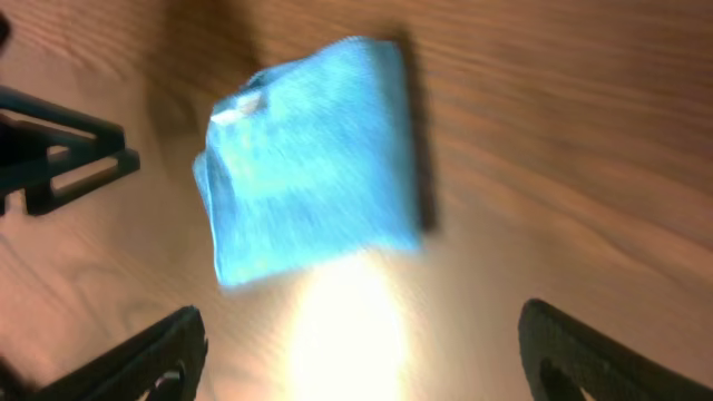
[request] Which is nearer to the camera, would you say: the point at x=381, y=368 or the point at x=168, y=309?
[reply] point at x=381, y=368
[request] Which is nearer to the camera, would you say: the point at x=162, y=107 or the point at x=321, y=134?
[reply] point at x=321, y=134
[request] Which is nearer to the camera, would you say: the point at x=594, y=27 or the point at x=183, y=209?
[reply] point at x=594, y=27
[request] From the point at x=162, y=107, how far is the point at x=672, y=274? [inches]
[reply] 15.2
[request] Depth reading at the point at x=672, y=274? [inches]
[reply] 7.3
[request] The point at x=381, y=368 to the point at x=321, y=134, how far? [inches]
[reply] 6.5
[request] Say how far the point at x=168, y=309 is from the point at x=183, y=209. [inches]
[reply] 3.7
